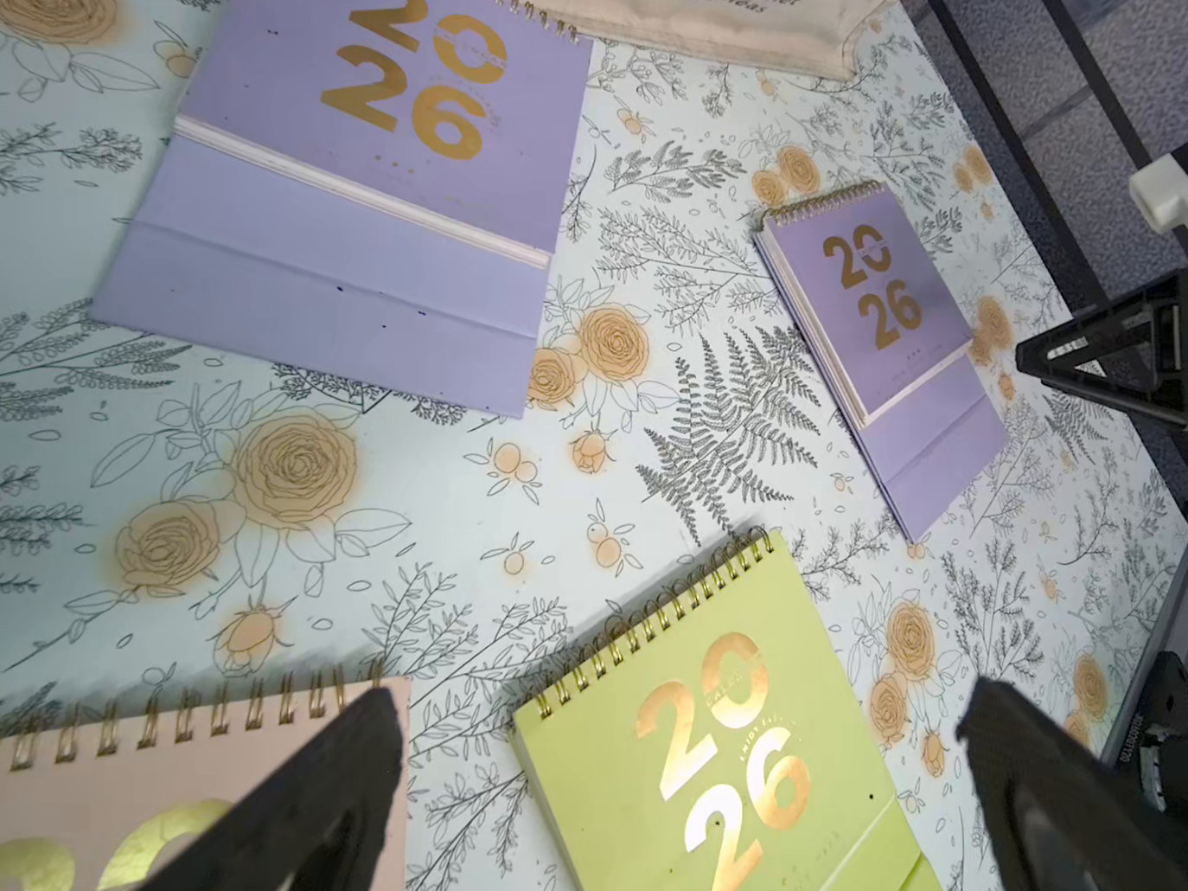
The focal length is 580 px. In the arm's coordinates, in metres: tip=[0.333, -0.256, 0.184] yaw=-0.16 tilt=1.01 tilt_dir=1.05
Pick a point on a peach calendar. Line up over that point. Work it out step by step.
Peach calendar: pixel (20, 805)
Going straight down, the gripper lands at: (470, 687)
Gap right in the image ~ -0.117 m
Gap up in the image ~ -0.025 m
Image right, in the arm's axes = (cos(yaw), sin(yaw)) = (cos(-0.16), sin(-0.16)) = (0.987, -0.159)
Image up, in the arm's axes = (-sin(yaw), cos(yaw)) = (0.159, 0.987)
Move = gap right * image right + gap up * image up = -0.117 * (0.987, -0.159) + (-0.025) * (0.159, 0.987) = (-0.119, -0.006) m
Target = tip + move = (0.333, -0.256) + (-0.119, -0.006) = (0.214, -0.262) m
Length of the move = sqrt((-0.119)**2 + (-0.006)**2) = 0.119 m
Lined up before moving (within 0.02 m)? 0.119 >= 0.02, so no
